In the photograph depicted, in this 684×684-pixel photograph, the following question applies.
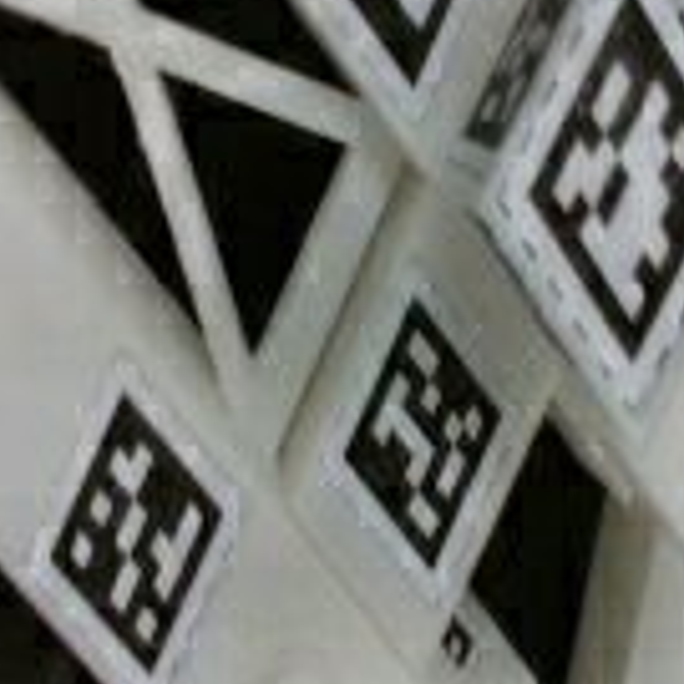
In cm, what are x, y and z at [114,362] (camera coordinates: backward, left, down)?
(-13.0, 3.7, 0.2)

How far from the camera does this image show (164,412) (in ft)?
0.43

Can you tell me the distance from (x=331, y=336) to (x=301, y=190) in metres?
0.09

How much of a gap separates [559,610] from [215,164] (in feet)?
0.43

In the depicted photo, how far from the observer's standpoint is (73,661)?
0.24 m

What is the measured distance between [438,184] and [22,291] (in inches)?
2.64

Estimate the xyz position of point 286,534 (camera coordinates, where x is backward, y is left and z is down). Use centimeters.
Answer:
(-13.6, 0.9, 1.8)

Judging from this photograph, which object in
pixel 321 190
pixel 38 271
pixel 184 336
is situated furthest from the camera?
pixel 321 190

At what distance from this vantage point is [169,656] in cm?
13.6

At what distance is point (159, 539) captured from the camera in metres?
0.13

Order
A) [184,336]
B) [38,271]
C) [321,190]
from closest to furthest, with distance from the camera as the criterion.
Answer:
[38,271] < [184,336] < [321,190]

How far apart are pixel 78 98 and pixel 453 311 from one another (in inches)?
5.13

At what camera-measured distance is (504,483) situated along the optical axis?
0.14m

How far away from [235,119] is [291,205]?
2.1 cm

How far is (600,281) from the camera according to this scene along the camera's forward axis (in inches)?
4.14

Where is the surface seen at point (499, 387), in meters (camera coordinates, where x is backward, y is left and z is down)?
(-0.138, -0.027, 0.004)

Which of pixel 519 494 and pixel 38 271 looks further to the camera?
pixel 519 494

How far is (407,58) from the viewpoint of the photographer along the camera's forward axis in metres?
0.13

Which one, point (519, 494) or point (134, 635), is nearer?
point (134, 635)

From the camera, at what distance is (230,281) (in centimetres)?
23.0

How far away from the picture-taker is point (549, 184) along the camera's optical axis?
0.338 ft

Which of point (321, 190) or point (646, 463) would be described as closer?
point (646, 463)

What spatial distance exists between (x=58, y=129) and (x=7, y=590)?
0.08 metres
